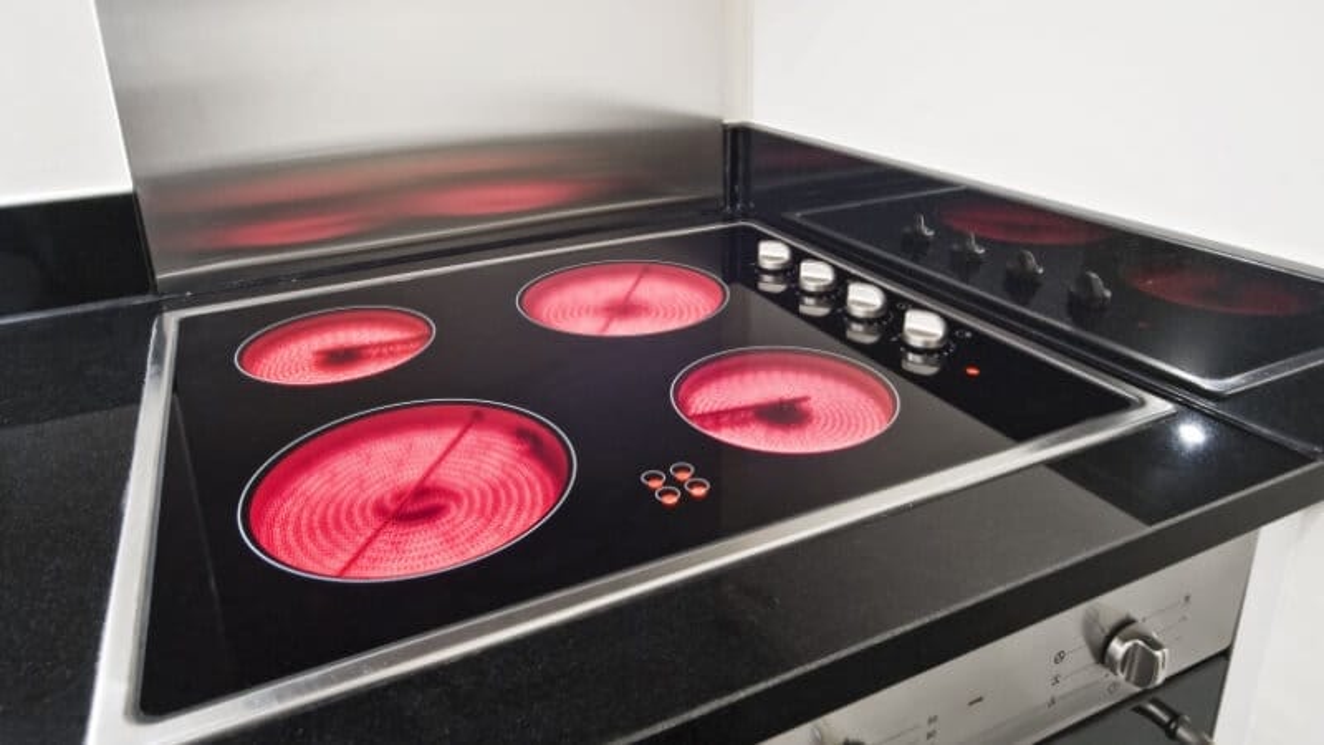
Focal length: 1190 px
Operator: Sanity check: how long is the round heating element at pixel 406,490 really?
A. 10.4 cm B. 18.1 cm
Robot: B
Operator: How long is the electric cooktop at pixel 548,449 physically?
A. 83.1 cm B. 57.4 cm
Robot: B
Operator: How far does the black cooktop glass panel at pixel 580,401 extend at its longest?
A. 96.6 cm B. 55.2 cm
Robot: B
